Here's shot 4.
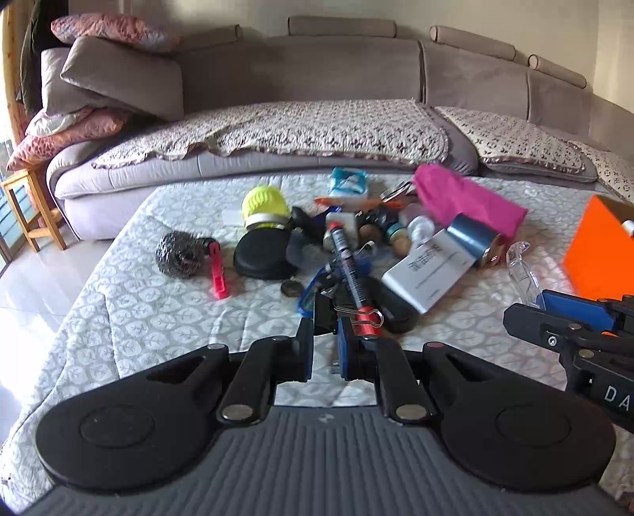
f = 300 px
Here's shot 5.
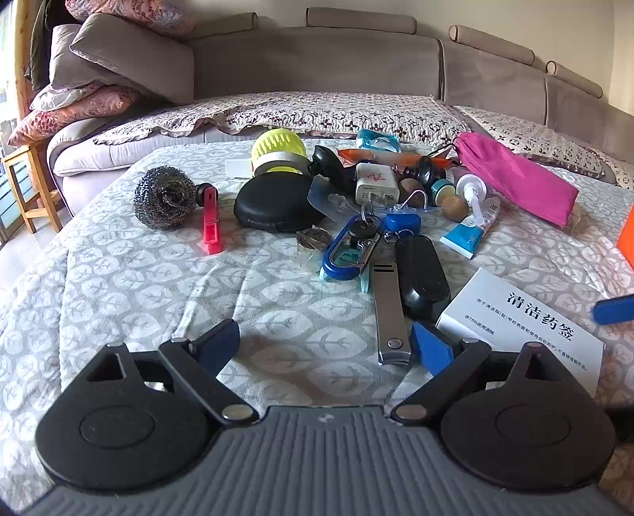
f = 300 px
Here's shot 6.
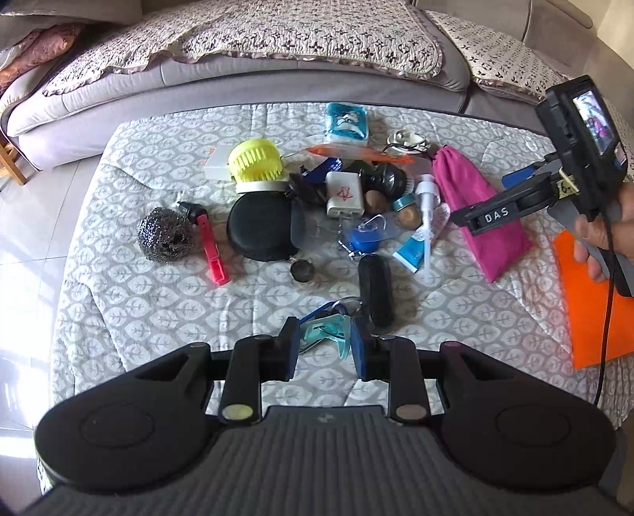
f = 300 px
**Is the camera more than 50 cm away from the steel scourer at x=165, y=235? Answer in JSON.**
{"result": false}

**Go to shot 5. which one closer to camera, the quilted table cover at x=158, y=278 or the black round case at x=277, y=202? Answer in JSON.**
{"result": "quilted table cover"}

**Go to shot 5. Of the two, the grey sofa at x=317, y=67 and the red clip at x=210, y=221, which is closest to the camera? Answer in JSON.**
{"result": "red clip"}

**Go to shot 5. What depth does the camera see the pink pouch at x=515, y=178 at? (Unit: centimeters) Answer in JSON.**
{"result_cm": 24.2}

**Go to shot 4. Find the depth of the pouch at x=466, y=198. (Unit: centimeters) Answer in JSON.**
{"result_cm": 32.1}

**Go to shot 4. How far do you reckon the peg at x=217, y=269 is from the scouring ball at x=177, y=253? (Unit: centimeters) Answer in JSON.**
{"result_cm": 4.2}

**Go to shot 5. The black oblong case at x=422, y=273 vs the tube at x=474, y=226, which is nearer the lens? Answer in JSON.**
{"result": "black oblong case"}

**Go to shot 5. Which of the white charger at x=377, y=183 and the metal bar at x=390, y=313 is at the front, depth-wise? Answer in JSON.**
{"result": "metal bar"}

